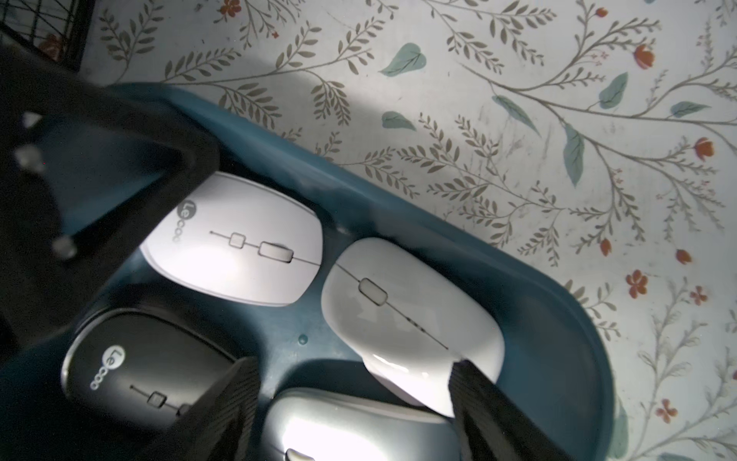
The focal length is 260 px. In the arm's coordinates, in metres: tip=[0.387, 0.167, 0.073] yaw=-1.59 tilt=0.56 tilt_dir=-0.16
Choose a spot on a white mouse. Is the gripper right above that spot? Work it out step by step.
White mouse: pixel (236, 245)
Going straight down, the gripper lands at: (352, 337)
Offset right in the picture ≈ -0.059 m
Offset up in the picture ≈ 0.044 m
Picture right, in the arm's axes = (cos(yaw), sin(yaw)) = (cos(-1.59), sin(-1.59)) = (-0.019, -1.000)
Picture up, in the arm's axes = (-sin(yaw), cos(yaw)) = (1.000, -0.019)
Move = offset right · picture right + offset up · picture up = -0.059 · (-0.019, -1.000) + 0.044 · (1.000, -0.019) = (0.045, 0.058) m
Target = tip + move = (0.387, 0.167) + (0.045, 0.058) = (0.432, 0.225) m
Length of the move = √(0.045² + 0.058²) = 0.073 m
Lined up (within 0.02 m)? 0.073 ≥ 0.02, so no
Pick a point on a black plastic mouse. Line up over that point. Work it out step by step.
Black plastic mouse: pixel (147, 357)
Going straight down, the gripper lands at: (352, 337)
Offset right in the picture ≈ -0.105 m
Offset up in the picture ≈ -0.009 m
Picture right, in the arm's axes = (cos(yaw), sin(yaw)) = (cos(-1.59), sin(-1.59)) = (-0.019, -1.000)
Picture up, in the arm's axes = (-sin(yaw), cos(yaw)) = (1.000, -0.019)
Move = offset right · picture right + offset up · picture up = -0.105 · (-0.019, -1.000) + (-0.009) · (1.000, -0.019) = (-0.007, 0.105) m
Target = tip + move = (0.387, 0.167) + (-0.007, 0.105) = (0.380, 0.272) m
Length of the move = √((-0.007)² + 0.105²) = 0.105 m
Lined up already (within 0.02 m)? 0.105 ≥ 0.02, so no
